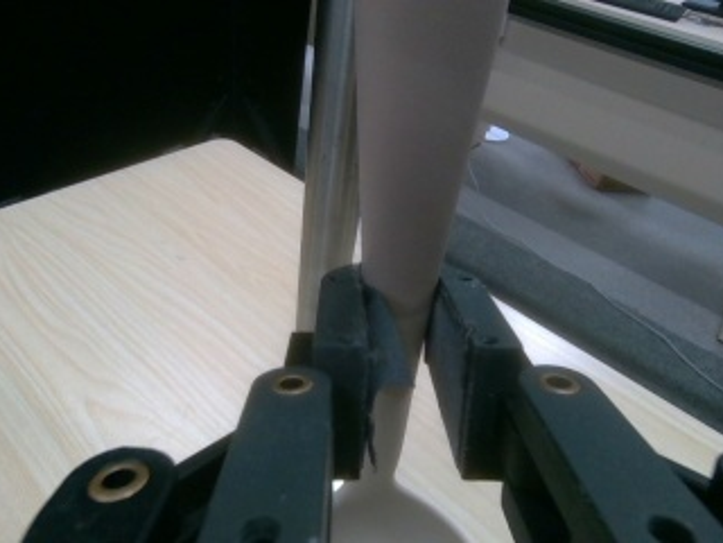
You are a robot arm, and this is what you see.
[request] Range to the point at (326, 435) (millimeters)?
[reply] about 61 mm
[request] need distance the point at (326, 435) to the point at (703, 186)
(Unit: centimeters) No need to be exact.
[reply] about 155 cm
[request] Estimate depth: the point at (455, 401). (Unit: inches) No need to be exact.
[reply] about 3 in
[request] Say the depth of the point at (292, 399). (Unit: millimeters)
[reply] about 68 mm
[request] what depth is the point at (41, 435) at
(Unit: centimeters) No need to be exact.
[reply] about 34 cm
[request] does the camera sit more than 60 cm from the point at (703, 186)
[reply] yes
